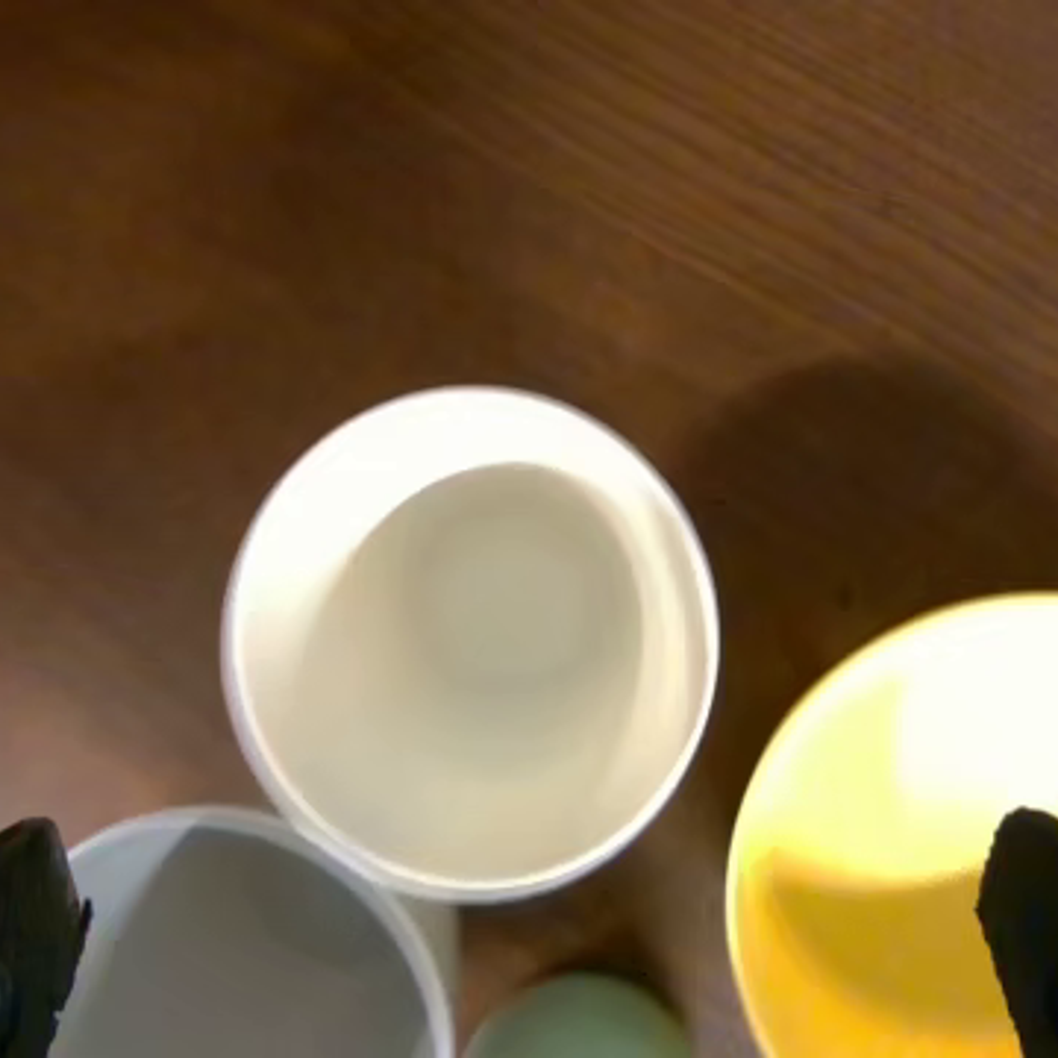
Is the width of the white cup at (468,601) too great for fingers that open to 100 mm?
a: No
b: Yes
a
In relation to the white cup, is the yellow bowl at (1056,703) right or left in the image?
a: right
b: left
a
